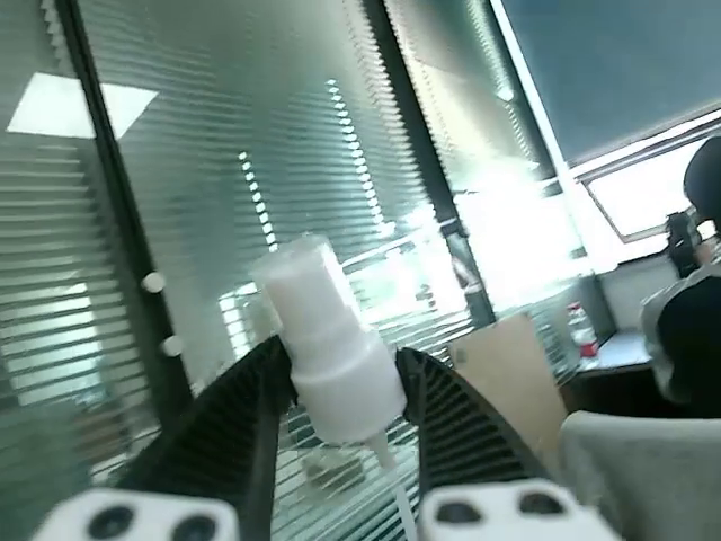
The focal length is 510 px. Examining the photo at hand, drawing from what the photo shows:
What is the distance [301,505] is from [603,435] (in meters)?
0.496

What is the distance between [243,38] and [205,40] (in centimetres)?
8.6

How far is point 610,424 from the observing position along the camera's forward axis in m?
0.594

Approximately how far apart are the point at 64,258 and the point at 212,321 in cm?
21.5

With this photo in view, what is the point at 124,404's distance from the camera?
680 mm

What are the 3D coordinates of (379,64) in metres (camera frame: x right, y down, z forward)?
(0.021, -0.500, 1.234)

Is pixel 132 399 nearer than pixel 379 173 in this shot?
Yes

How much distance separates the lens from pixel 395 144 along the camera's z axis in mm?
1199

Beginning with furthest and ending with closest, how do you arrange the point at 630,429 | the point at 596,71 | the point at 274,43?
1. the point at 596,71
2. the point at 274,43
3. the point at 630,429

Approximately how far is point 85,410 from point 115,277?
0.178 m

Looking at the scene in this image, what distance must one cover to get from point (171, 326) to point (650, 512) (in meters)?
0.660

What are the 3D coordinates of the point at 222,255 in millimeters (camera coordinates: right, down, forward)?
(-238, -25, 818)

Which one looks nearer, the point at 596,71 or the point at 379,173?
the point at 379,173

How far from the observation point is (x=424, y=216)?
119.9 cm

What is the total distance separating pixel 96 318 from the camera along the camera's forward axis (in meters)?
0.681

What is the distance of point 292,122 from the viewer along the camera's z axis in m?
0.997

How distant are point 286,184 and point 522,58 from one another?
4.166 ft

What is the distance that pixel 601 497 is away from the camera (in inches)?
24.50

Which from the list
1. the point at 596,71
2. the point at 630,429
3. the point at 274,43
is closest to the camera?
the point at 630,429

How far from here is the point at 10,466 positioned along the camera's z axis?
57.8 cm

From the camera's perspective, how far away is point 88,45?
754 millimetres

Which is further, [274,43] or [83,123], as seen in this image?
[274,43]

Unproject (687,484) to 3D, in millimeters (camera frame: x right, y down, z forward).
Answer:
(339, 228, 543)
